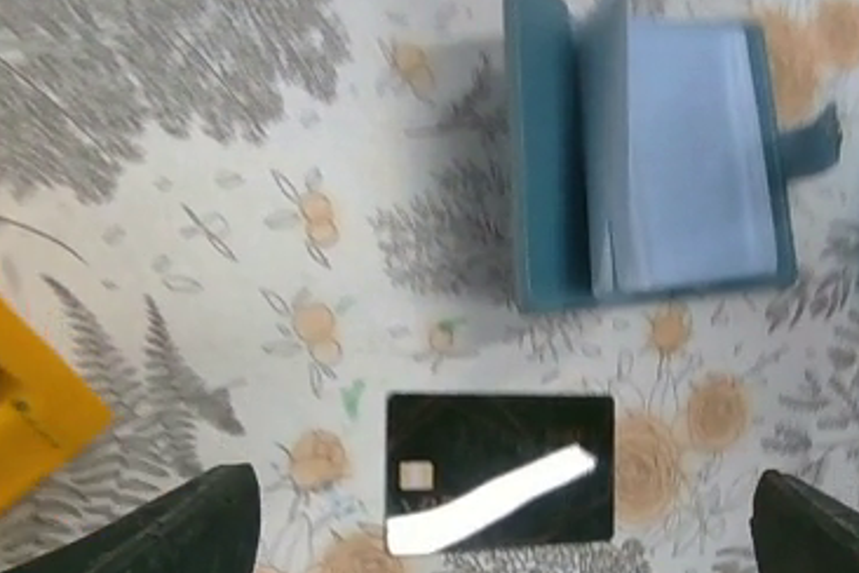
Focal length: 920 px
Prompt: What's the distance from my viewpoint to the black card at pixel (x=489, y=473)?
Response: 12.5 inches.

Prompt: Give me the width of the black card at pixel (x=489, y=473), please.
Response: 2.0 inches.

